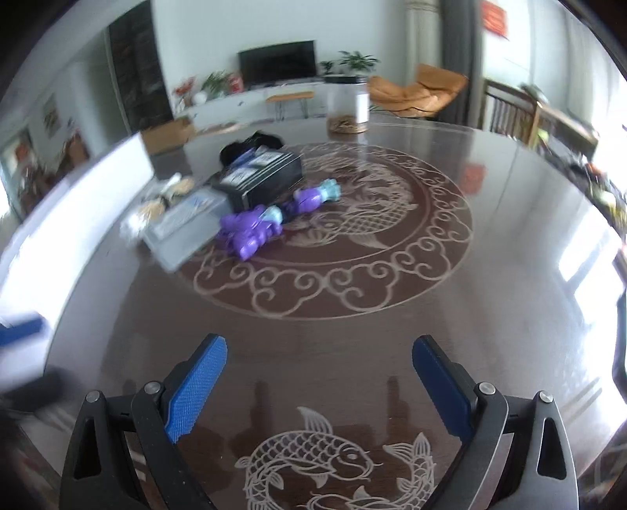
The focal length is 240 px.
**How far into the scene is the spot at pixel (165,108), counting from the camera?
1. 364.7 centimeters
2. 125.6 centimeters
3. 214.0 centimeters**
3

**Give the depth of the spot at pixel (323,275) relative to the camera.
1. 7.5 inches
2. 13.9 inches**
1

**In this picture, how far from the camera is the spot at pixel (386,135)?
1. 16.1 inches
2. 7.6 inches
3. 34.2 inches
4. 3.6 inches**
1

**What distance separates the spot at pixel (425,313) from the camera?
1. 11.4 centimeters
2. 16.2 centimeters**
2

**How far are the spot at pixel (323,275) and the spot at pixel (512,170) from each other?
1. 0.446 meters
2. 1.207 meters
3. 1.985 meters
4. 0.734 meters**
1

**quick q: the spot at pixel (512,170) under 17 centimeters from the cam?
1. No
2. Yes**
1

